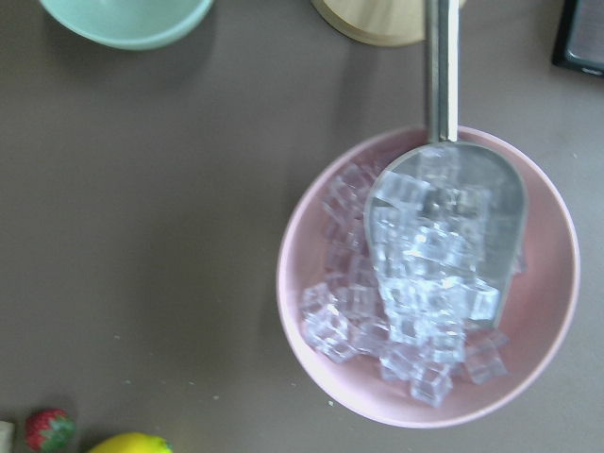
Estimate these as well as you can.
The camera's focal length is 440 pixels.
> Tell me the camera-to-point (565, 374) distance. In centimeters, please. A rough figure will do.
38
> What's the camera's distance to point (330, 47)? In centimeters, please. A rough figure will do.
36
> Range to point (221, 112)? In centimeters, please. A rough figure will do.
36
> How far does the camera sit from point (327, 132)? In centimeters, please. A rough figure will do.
37
